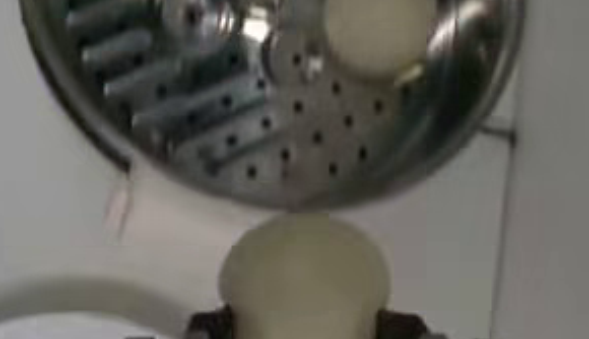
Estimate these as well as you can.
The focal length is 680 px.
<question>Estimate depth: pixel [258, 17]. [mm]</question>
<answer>420 mm.</answer>
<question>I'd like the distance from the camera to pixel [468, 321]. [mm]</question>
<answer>603 mm.</answer>
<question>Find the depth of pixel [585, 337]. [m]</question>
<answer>0.517 m.</answer>
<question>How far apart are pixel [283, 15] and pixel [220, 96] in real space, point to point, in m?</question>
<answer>0.067 m.</answer>
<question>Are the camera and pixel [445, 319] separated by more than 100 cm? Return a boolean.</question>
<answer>False</answer>
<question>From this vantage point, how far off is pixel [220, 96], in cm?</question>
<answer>40.8 cm.</answer>
